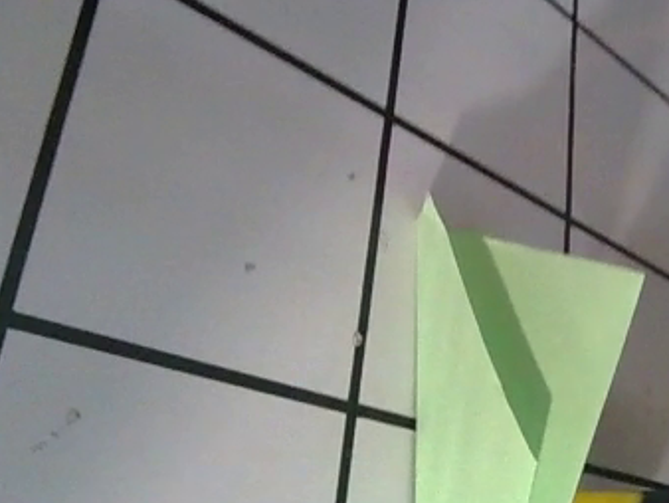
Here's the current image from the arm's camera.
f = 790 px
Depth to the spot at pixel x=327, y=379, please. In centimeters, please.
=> 22.8
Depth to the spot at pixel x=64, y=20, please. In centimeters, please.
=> 20.4
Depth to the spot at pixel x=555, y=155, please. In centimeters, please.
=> 32.4
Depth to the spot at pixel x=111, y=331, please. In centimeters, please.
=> 19.3
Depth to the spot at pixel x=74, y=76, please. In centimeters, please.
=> 20.3
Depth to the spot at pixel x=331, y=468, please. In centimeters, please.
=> 22.2
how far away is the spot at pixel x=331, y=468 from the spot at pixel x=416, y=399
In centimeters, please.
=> 4.0
